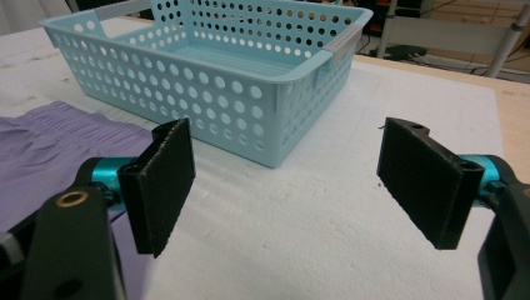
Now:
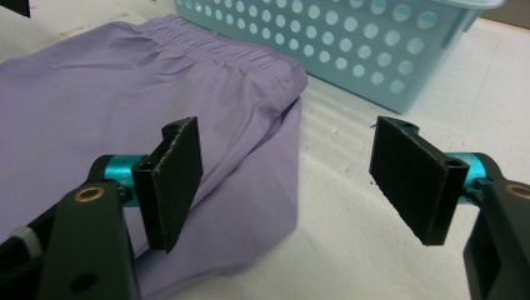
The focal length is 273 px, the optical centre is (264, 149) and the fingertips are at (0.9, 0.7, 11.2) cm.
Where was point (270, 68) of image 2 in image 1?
[130, 147]
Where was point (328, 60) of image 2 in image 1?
[204, 126]
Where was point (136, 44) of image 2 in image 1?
[14, 136]
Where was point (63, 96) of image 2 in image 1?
out of view
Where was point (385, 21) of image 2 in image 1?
[229, 94]
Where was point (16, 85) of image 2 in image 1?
out of view
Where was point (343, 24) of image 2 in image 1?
[202, 97]
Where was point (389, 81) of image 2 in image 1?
[252, 141]
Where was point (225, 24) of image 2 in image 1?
[121, 100]
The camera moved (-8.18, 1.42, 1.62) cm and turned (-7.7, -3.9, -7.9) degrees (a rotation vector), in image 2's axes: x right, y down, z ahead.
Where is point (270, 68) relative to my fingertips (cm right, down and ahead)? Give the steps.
In image 1: (130, 147)
Lens distortion: small
With the camera's turn undone = (130, 147) rotated by (7.7, 3.9, 7.9) degrees = (155, 94)
Disparity in x = 155 - 270 = -115 px
Pixels from centre = 155 - 264 = -109 px
Depth = (focal length * move right - pixels from centre * move ahead) / disparity = (273 * (-8.18) - (-109) * 1.62) / (-115) = (-2233.14 - (-176.58)) / (-115) = -2056.56 / (-115) = 17.9 cm
Right of the camera = (x - centre x) * depth / focal length = (270 - 264) * 17.9 / 273 = 0.4 cm
Down from the camera = (y - centre y) * depth / focal length = (68 - 149) * 17.9 / 273 = -5.3 cm
From the fingertips = (right, down, depth) - fingertips = (0.4, -5.3, 17.9) - (0.9, 0.7, 11.2) = (-0.5, -6.0, 6.7) cm
Between the fingers? no
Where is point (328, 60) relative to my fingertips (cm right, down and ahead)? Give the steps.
In image 1: (204, 126)
Lens distortion: small
With the camera's turn undone = (204, 126) rotated by (7.7, 3.9, 7.9) degrees = (228, 82)
Disparity in x = 228 - 328 = -100 px
Pixels from centre = 228 - 264 = -36 px
Depth = (focal length * move right - pixels from centre * move ahead) / disparity = (273 * (-8.18) - (-36) * 1.62) / (-100) = (-2233.14 - (-58.32)) / (-100) = -2174.82 / (-100) = 21.7 cm
Right of the camera = (x - centre x) * depth / focal length = (328 - 264) * 21.7 / 273 = 5.1 cm
Down from the camera = (y - centre y) * depth / focal length = (60 - 149) * 21.7 / 273 = -7.1 cm
From the fingertips = (right, down, depth) - fingertips = (5.1, -7.1, 21.7) - (0.9, 0.7, 11.2) = (4.2, -7.8, 10.5) cm
Between the fingers? no
